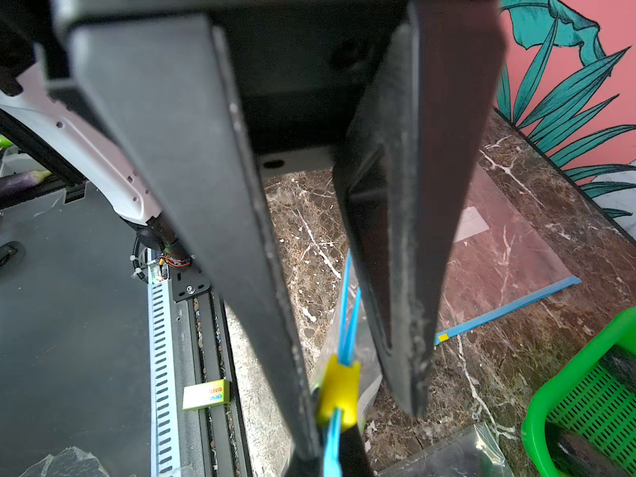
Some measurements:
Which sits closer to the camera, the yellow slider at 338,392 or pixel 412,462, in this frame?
That's the yellow slider at 338,392.
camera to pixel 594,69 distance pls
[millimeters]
It's about 456 mm away.
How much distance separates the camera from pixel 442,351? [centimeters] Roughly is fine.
I'd say 41 cm.
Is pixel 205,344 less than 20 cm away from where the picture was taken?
No
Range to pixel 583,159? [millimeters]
Its depth is about 511 mm.
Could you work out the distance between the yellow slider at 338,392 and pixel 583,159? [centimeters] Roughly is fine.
Straight line: 70 cm.
